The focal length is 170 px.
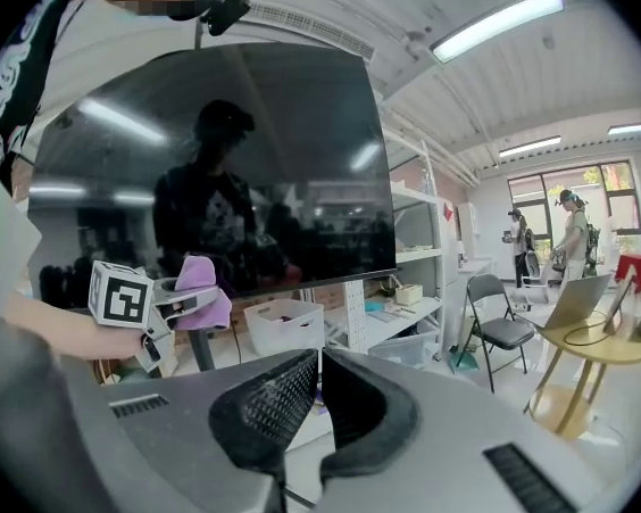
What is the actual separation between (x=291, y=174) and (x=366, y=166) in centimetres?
19.0

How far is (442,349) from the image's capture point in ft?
4.533

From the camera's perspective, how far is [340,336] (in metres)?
0.961

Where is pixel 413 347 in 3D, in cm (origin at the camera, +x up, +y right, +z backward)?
(-65.9, 67.8, -106.0)

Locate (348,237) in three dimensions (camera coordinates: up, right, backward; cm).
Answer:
(4.3, 6.2, -37.4)

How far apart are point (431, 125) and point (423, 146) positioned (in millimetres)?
1625

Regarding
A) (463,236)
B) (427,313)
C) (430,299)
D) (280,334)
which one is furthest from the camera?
(463,236)

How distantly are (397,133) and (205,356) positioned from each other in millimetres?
2693

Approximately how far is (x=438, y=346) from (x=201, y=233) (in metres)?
1.857

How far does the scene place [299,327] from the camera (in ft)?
2.048

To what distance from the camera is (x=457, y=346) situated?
121.9cm

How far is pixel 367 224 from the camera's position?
39.2cm

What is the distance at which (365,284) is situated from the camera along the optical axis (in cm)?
169.8

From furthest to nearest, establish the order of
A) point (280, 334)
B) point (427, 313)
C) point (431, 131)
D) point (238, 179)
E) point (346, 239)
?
point (431, 131), point (427, 313), point (280, 334), point (346, 239), point (238, 179)

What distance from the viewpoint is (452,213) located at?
1554 mm

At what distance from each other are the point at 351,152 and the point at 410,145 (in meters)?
1.198

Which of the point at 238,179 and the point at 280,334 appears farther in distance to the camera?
the point at 280,334

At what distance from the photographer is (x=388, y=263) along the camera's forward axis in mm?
419

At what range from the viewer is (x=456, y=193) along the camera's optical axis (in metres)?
3.557

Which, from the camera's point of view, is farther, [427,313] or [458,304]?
[458,304]

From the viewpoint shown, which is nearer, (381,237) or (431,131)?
(381,237)

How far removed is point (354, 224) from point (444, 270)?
1360 mm

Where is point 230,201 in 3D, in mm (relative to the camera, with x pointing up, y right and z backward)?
(103, -169, -291)
